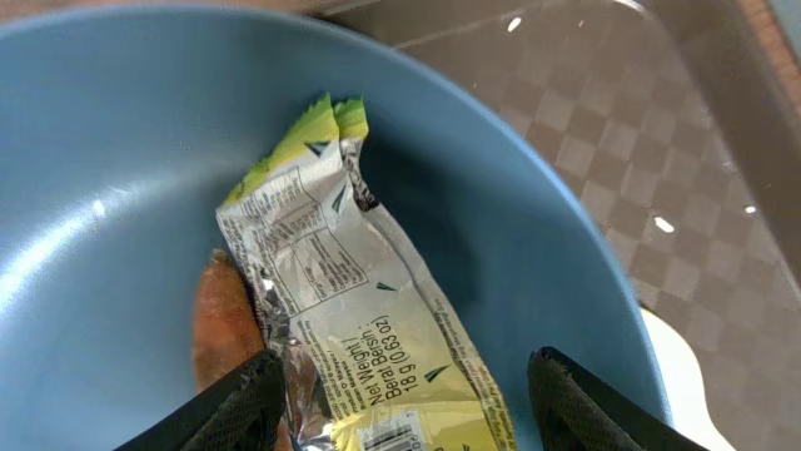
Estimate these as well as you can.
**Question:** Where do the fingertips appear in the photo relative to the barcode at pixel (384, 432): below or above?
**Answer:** The fingertips appear above the barcode at pixel (384, 432) in the photo.

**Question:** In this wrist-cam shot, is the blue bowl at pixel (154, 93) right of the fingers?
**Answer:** No.

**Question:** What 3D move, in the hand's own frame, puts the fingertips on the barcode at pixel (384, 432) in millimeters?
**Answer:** 4 millimeters to the left, 14 millimeters down and 6 millimeters back in the hand's frame.

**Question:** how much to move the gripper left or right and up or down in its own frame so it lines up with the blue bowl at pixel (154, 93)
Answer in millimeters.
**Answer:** To line the gripper up with the blue bowl at pixel (154, 93) in its own frame, it should move 61 millimeters to the left and 58 millimeters up.

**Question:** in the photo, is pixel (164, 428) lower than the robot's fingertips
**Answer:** Yes.

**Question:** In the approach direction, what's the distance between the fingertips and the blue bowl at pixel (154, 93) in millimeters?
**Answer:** 34 millimeters.

